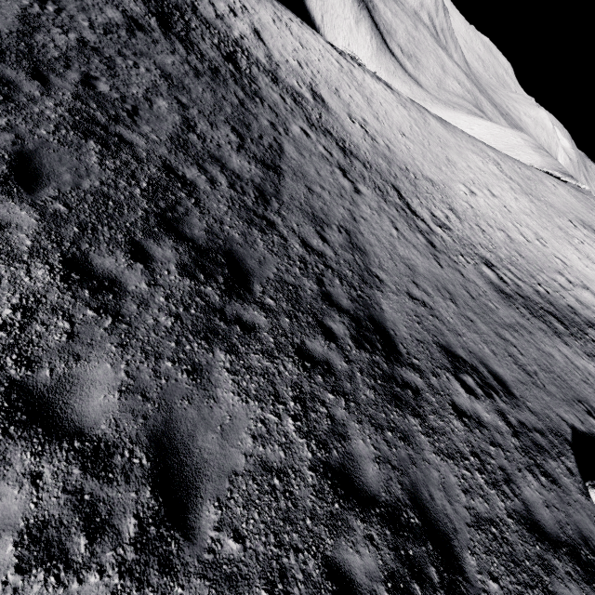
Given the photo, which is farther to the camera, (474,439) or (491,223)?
(491,223)

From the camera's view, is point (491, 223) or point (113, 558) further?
point (491, 223)

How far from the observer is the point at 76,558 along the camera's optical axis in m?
2.78

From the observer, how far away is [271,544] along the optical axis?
140 inches

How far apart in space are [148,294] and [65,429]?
228 centimetres

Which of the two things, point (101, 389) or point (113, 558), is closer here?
point (113, 558)

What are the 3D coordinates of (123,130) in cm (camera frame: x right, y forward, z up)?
(-449, 766, 430)

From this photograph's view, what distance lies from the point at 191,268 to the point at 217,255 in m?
0.83

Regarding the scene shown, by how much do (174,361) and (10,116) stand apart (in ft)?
20.4

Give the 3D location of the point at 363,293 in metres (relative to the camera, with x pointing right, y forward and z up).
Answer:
(1.94, 8.81, 0.12)

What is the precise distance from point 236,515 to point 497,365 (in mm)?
9316

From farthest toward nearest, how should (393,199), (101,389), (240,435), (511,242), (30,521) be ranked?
(511,242) → (393,199) → (240,435) → (101,389) → (30,521)

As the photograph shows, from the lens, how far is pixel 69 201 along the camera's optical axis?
5.41 meters

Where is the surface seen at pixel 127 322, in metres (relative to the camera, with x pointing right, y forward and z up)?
(-2.57, 4.50, -0.37)

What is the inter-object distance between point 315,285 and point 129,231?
4.36 meters

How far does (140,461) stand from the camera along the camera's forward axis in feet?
11.4

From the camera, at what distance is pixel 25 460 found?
3.03 metres

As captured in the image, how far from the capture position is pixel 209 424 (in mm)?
4164

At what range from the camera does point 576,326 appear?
15312 mm

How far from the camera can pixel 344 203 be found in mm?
13055

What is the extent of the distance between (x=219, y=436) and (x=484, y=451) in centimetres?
578

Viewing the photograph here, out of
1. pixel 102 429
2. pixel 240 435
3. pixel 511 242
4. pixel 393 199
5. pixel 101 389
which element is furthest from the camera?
pixel 511 242

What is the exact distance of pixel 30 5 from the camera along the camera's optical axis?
871 cm
